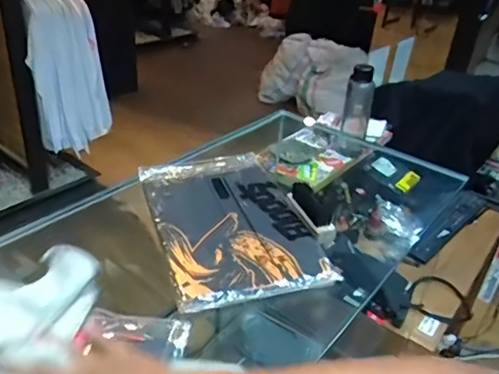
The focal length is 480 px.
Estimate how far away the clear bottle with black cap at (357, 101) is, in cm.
121.0
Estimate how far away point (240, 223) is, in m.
0.643
